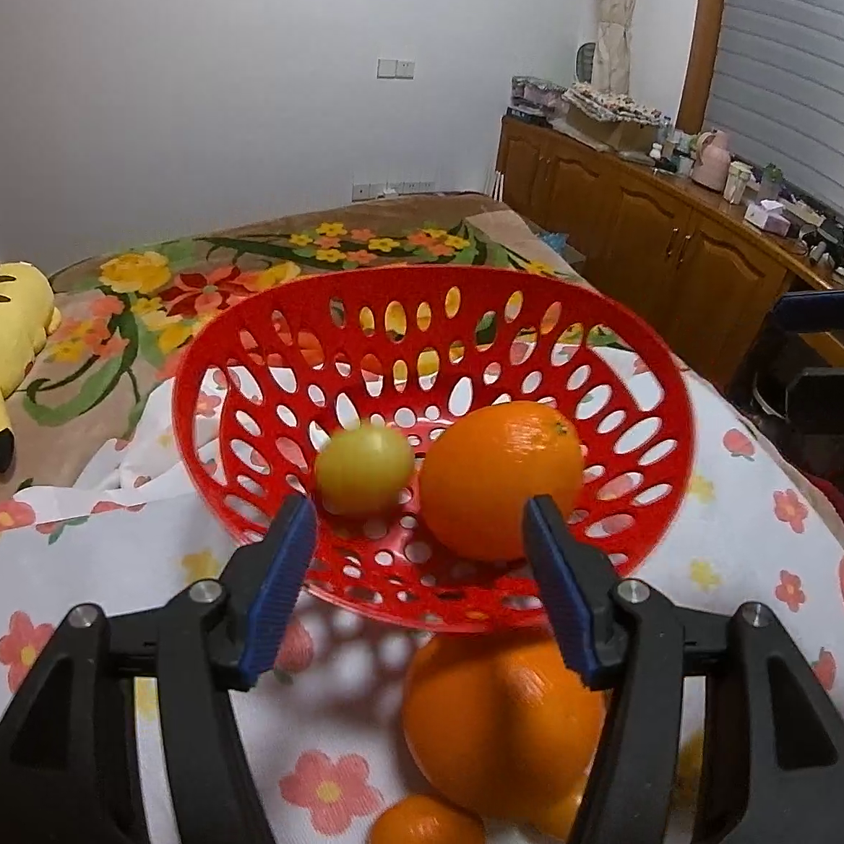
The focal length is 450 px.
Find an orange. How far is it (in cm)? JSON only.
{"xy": [504, 455], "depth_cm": 18.9}
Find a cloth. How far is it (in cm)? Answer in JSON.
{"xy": [122, 536], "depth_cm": 21.0}
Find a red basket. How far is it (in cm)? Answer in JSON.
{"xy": [407, 347], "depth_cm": 29.8}
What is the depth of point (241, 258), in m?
1.011
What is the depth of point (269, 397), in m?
0.235
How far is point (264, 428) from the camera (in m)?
0.223
